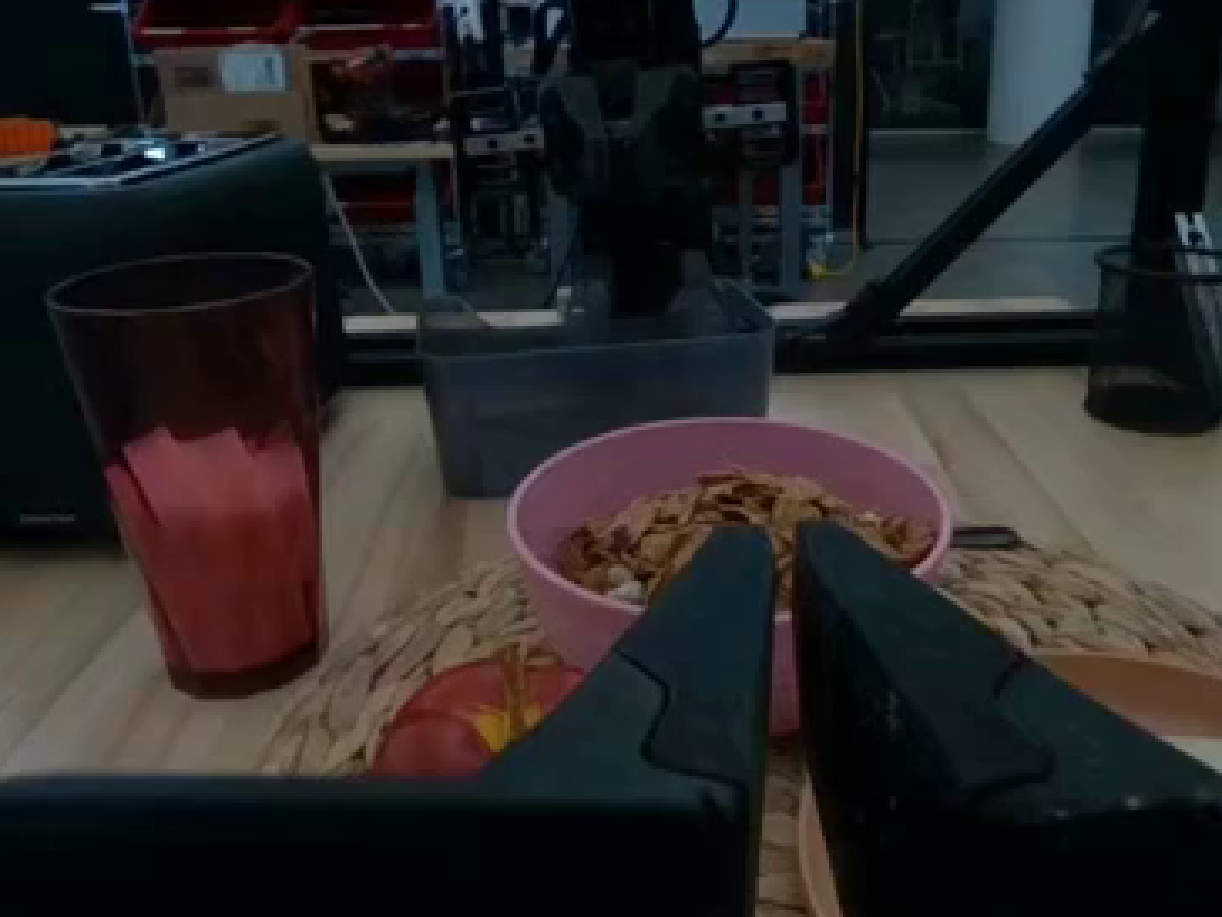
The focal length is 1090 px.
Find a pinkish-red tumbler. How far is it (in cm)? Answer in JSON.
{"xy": [179, 327], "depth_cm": 36.4}
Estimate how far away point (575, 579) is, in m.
0.382
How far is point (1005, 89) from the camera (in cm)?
543.4
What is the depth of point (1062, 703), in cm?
6.8
